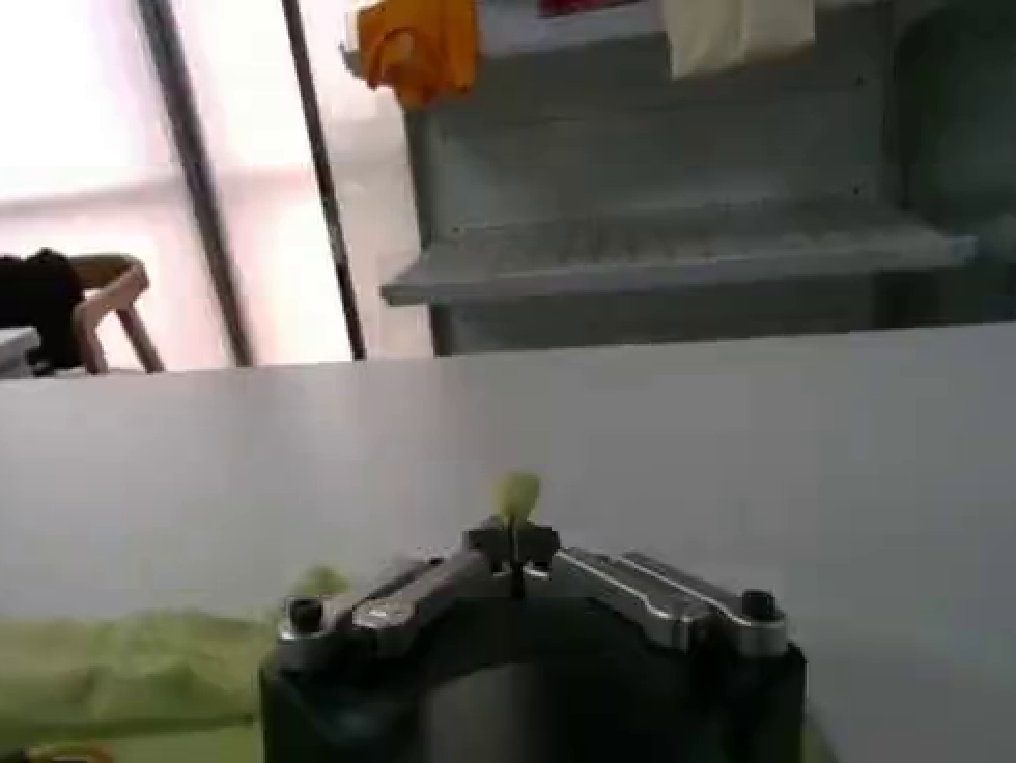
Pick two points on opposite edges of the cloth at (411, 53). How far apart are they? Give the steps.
Real size ≈ 18.1 cm
Endpoints: (361, 53), (477, 53)
Size in pixels = 477 - 361 = 116 px
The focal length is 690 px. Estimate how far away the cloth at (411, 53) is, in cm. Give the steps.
Distance from the camera = focal length * real size / size in pixels = 690 * 18.1 / 116 = 107.7 cm
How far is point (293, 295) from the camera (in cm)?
190.8
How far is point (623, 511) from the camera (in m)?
0.35
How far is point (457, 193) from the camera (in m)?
1.46
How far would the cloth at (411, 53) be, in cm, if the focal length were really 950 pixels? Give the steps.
Distance from the camera = focal length * real size / size in pixels = 950 * 18.1 / 116 = 148.2 cm
